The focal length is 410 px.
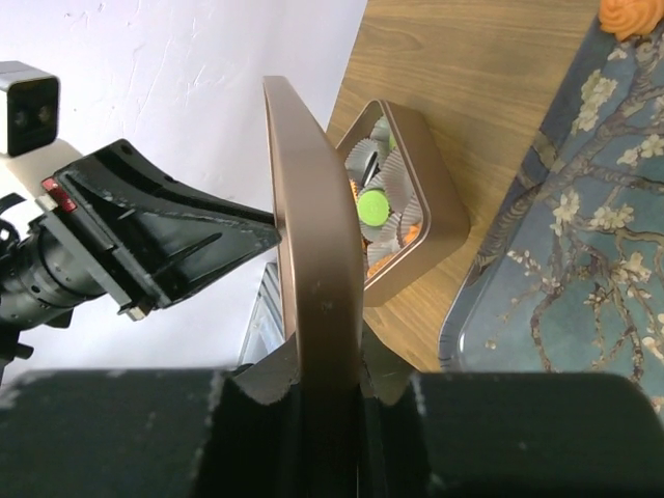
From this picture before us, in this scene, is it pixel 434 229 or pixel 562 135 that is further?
pixel 434 229

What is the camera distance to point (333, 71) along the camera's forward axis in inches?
26.42

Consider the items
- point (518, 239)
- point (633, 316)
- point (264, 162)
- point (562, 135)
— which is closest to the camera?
point (633, 316)

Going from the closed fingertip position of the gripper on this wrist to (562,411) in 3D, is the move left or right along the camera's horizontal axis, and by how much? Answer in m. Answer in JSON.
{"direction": "right", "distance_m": 0.019}

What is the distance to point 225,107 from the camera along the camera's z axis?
63.4 cm

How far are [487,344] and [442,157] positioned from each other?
0.196 metres

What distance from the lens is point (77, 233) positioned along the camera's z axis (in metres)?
0.230

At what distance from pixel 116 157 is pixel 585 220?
0.322 meters

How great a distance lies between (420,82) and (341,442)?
1.513ft

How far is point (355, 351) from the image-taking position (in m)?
0.077

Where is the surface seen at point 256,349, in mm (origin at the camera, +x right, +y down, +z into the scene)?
(-165, 201, 841)

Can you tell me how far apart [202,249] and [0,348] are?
15.9 centimetres

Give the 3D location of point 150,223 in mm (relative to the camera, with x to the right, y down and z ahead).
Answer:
(-110, -17, 240)

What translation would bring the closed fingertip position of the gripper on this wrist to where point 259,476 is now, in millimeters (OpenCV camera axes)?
(-8, 10, -102)

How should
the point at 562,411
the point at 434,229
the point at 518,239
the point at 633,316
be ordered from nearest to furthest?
1. the point at 562,411
2. the point at 633,316
3. the point at 518,239
4. the point at 434,229

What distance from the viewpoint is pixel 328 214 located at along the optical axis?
0.077m

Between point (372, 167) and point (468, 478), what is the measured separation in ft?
1.550

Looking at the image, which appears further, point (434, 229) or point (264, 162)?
point (264, 162)

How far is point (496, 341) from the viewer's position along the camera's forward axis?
0.351m

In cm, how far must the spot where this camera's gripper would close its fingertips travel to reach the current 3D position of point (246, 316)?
75.9

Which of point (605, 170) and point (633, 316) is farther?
point (605, 170)

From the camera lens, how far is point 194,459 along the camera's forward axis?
30 mm

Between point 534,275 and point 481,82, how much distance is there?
0.195m

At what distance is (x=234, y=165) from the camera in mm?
689

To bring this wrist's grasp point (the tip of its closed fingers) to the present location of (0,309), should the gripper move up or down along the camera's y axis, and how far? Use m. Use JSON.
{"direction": "down", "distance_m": 0.021}

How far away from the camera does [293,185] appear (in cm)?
8.2

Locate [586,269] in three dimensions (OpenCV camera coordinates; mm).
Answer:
(180, 12, 289)
